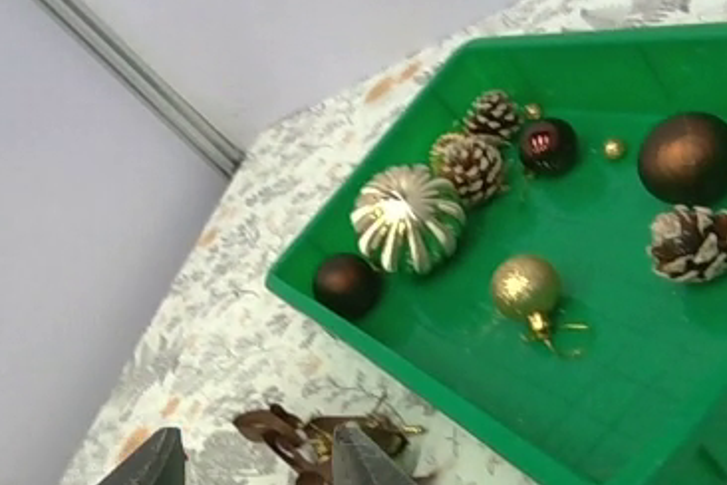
Going by the picture, should the tray near (x=626, y=412) be shifted left or right to make it less off-centre?
(A) right (B) left
B
After turning this image a quarter turn counterclockwise, is the small gold ball near (x=525, y=283) above or below the dark red ball near (x=348, y=283)?
(A) below (B) above
B
If the dark red ball near (x=348, y=283) slid straight away from the gripper, which way would it move across this image, left or right?
(A) right (B) left
A
